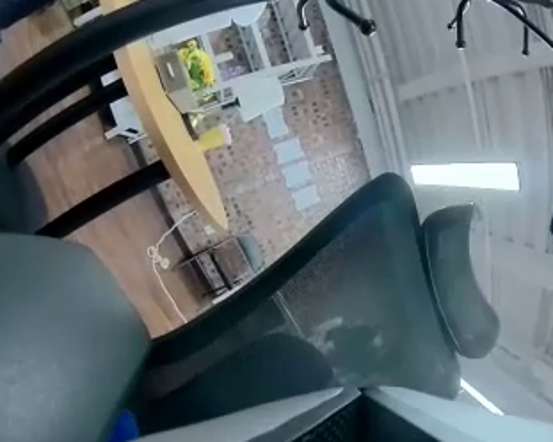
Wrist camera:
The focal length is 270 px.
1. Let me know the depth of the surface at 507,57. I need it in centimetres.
Depth: 117.6 centimetres.
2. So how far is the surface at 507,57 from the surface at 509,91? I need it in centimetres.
It's about 34.5 centimetres.
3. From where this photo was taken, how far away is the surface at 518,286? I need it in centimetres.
Around 178.3 centimetres.
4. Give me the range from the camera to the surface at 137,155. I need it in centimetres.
I'd estimate 257.7 centimetres.
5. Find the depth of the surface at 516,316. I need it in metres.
Its depth is about 1.871 metres.
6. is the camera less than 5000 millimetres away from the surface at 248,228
yes
